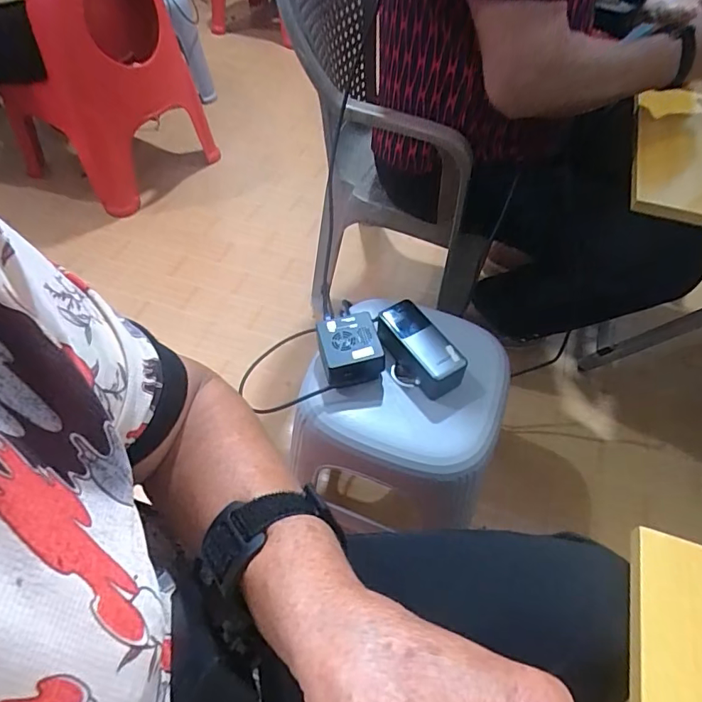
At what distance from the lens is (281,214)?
4.491 ft

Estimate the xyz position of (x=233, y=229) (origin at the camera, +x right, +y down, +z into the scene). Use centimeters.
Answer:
(-30.0, -31.1, 125.3)

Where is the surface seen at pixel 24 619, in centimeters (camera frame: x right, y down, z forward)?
(-9.8, 8.0, 14.7)

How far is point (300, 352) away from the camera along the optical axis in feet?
3.234

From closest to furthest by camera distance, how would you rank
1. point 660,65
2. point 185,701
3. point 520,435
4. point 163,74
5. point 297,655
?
point 297,655
point 185,701
point 660,65
point 520,435
point 163,74

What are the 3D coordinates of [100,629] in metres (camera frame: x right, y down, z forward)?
(-0.086, 0.096, 0.168)

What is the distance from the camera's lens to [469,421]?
24.42 inches

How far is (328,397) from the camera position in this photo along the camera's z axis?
24.27 inches

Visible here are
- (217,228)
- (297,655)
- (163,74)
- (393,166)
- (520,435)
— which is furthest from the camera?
(217,228)

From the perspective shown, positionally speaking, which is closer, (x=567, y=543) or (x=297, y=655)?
(x=297, y=655)

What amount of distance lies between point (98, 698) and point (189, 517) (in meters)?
0.098

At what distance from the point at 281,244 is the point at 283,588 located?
1.136 m

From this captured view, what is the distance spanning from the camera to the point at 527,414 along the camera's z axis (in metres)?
0.978

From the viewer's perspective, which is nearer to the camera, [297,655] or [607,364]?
[297,655]

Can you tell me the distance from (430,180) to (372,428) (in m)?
0.473

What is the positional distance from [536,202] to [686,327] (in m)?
0.375

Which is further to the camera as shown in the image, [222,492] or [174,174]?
[174,174]

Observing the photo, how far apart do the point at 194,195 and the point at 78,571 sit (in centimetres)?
142.7

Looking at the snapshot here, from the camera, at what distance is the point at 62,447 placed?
0.185m

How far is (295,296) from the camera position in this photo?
1150mm

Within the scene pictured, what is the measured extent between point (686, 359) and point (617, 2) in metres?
0.772

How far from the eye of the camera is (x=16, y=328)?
16.6 centimetres

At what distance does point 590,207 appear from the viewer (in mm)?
702
